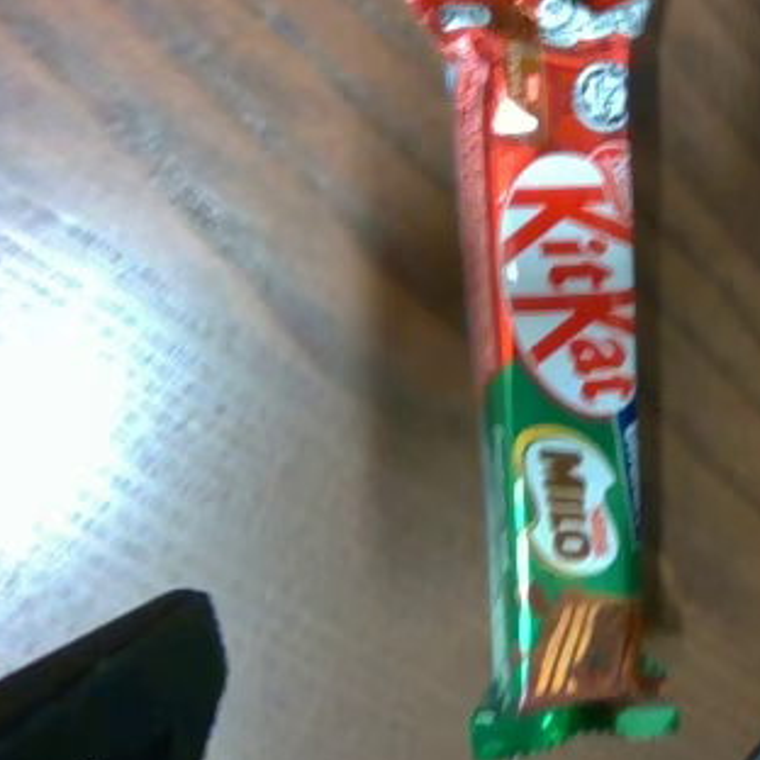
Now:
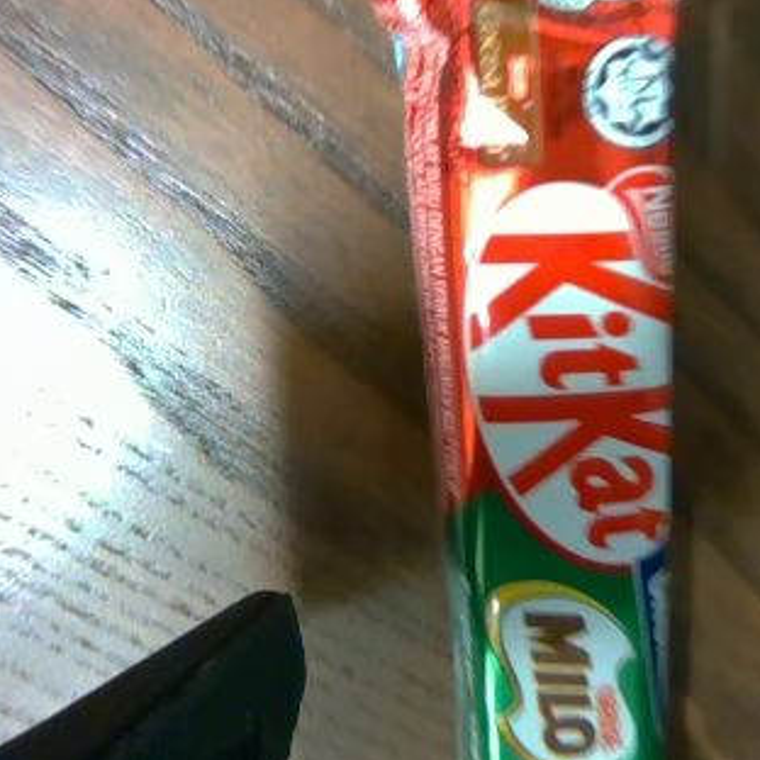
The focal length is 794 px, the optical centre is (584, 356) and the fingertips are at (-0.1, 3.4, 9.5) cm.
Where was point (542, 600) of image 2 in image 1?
[551, 441]
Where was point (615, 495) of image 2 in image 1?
[599, 365]
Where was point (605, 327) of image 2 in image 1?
[590, 249]
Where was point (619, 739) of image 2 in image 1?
[606, 547]
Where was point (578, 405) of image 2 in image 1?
[574, 302]
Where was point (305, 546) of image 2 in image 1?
[375, 422]
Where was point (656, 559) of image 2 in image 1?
[629, 411]
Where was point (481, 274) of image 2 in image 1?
[509, 215]
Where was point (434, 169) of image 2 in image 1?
[477, 150]
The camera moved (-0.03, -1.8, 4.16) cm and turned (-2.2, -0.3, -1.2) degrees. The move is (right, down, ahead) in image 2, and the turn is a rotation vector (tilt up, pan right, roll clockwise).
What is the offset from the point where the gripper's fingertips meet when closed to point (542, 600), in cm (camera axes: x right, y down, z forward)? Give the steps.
Match in image 1: (551, 441)
Lens distortion: small
With the camera's turn undone = (551, 441) rotated by (2.2, 0.3, 1.2) degrees = (554, 410)
Shift in y = 410 - 600 = -190 px
Pixels from centre = 410 - 356 = 54 px
Depth = (focal length * move down - pixels from centre * move ahead) / shift = (794 * (-1.8) - 54 * 4.16) / (-190) = (-1429.2 - 224.64) / (-190) = -1653.84 / (-190) = 8.7 cm
Right of the camera = (x - centre x) * depth / focal length = (542 - 584) * 8.7 / 794 = -0.5 cm
Down from the camera = (y - centre y) * depth / focal length = (600 - 356) * 8.7 / 794 = 2.7 cm
Offset = (right, down, depth) - fingertips = (-0.5, 2.7, 8.7) - (-0.1, 3.4, 9.5) = (-0.4, -0.7, -0.8) cm
Between the fingers? yes
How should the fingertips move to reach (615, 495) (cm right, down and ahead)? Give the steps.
Match in image 1: (599, 365)
Lens distortion: small
With the camera's turn undone = (599, 365) rotated by (2.2, 0.3, 1.2) degrees = (603, 335)
Shift in y = 335 - 495 = -160 px
Pixels from centre = 335 - 356 = -21 px
Depth = (focal length * move down - pixels from centre * move ahead) / shift = (794 * (-1.8) - (-21) * 4.16) / (-160) = (-1429.2 - (-87.36)) / (-160) = -1341.84 / (-160) = 8.4 cm
Right of the camera = (x - centre x) * depth / focal length = (615 - 584) * 8.4 / 794 = 0.3 cm
Down from the camera = (y - centre y) * depth / focal length = (495 - 356) * 8.4 / 794 = 1.5 cm
Offset = (right, down, depth) - fingertips = (0.3, 1.5, 8.4) - (-0.1, 3.4, 9.5) = (0.4, -1.9, -1.1) cm
Between the fingers? no
